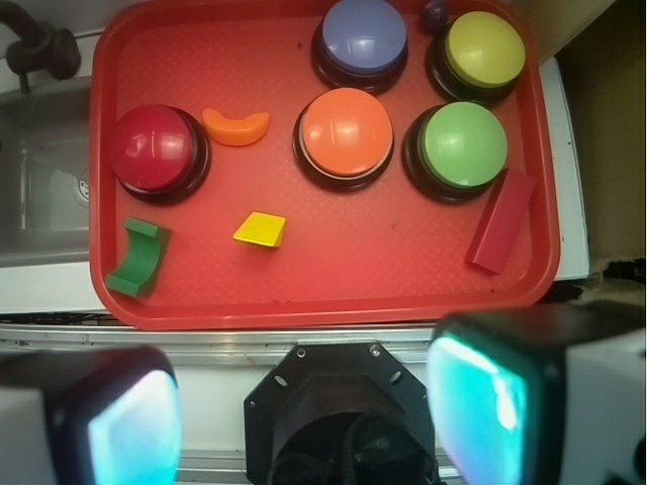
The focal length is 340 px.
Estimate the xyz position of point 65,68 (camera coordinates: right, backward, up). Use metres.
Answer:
(-0.230, -0.292, 0.170)

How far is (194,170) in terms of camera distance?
0.276 m

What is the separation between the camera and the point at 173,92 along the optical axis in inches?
11.71

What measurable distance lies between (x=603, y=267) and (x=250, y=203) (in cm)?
32.8

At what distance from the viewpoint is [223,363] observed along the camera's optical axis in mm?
280

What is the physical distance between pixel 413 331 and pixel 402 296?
3.1 centimetres

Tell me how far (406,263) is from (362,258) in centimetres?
3.9

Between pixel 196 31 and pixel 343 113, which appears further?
pixel 196 31

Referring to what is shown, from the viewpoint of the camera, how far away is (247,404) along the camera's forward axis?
0.262 metres

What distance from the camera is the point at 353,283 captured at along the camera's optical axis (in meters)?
0.289

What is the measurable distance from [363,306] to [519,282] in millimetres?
142

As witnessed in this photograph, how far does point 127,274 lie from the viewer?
268 mm

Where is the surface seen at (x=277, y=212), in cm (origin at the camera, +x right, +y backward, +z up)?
(-2.6, -29.1, 3.0)

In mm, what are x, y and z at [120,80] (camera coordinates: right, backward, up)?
(-175, -298, 156)

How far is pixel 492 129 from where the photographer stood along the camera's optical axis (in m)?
0.268

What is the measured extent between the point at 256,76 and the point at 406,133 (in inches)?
5.74

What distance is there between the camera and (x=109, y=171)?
0.927 feet

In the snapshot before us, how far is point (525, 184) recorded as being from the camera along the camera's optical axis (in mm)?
285

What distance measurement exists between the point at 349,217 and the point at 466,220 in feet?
0.342
